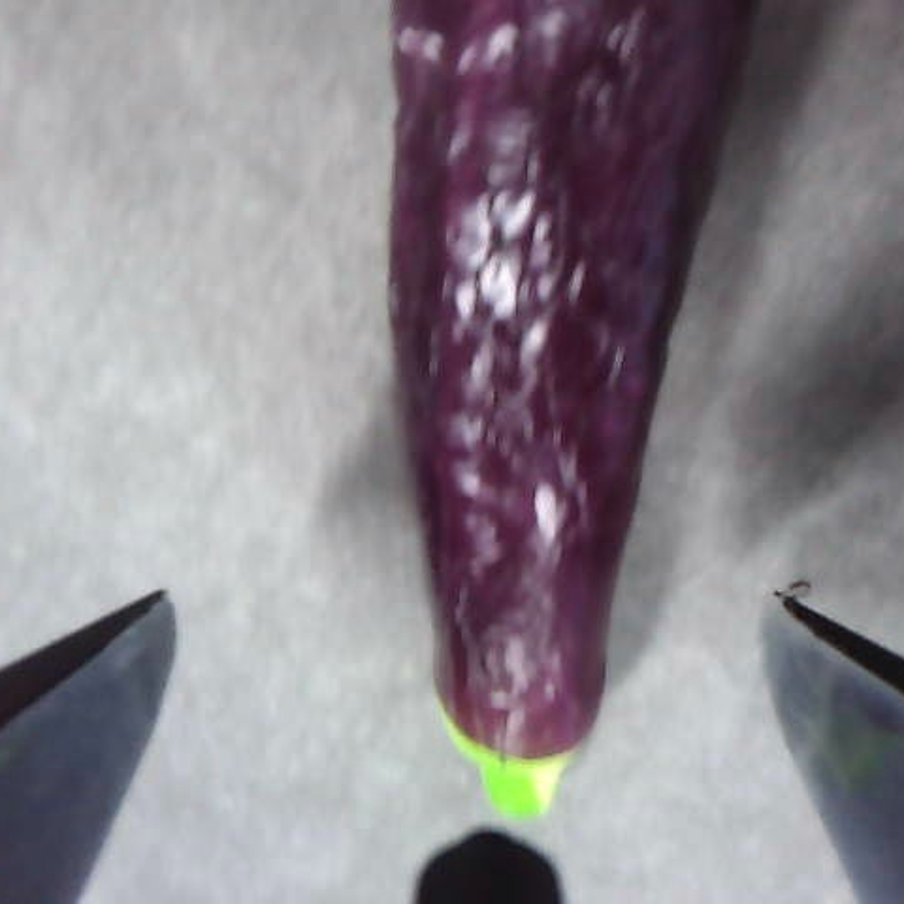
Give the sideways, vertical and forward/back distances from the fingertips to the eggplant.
right 0.4 in / up 2.8 in / back 0.6 in

